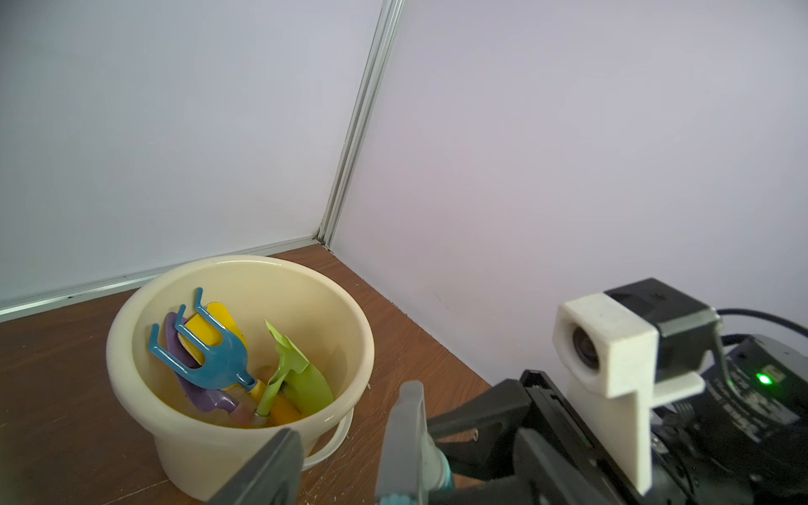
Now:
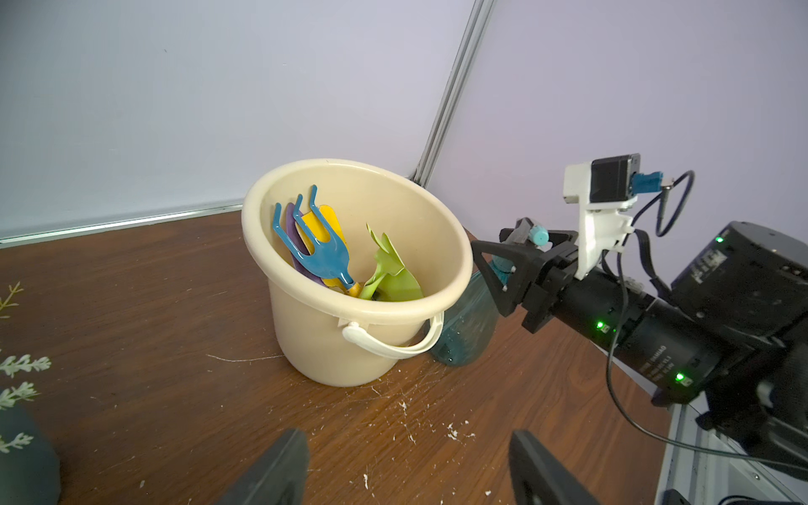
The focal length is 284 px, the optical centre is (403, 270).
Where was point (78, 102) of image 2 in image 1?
out of view
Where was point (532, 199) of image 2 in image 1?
[431, 257]
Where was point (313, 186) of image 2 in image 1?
[198, 288]
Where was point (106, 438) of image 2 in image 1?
out of view
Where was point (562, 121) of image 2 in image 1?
[447, 193]
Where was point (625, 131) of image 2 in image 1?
[493, 204]
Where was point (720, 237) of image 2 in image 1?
moved
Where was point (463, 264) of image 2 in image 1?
[360, 356]
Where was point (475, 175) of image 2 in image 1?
[381, 234]
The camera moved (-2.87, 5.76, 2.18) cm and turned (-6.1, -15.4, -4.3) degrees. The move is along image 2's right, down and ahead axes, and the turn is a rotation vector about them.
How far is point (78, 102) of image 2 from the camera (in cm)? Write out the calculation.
Same point in image 1: out of view, so can't triangulate
Depth ≈ 32.8 cm
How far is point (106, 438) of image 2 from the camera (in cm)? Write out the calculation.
Same point in image 1: out of view, so can't triangulate
Depth ≈ 25.4 cm
